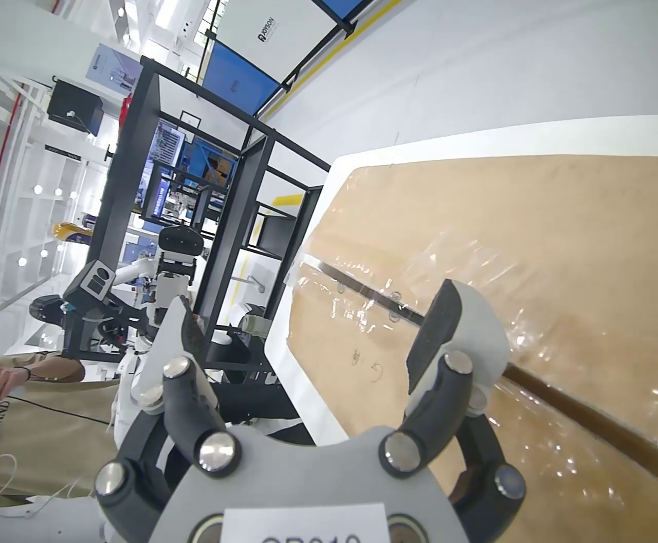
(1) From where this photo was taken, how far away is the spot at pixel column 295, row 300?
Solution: around 32.1 centimeters
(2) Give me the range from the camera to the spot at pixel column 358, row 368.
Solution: around 21.2 centimeters
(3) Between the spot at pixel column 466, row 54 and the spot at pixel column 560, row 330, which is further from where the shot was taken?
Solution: the spot at pixel column 466, row 54
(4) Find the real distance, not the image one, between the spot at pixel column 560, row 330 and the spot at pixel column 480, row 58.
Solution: around 154.0 centimeters
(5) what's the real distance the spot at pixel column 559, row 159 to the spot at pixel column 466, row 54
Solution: around 153.9 centimeters
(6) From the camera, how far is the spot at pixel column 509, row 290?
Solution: around 13.3 centimeters
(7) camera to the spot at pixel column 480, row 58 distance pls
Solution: around 105.7 centimeters
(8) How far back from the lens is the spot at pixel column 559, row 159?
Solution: around 13.0 centimeters
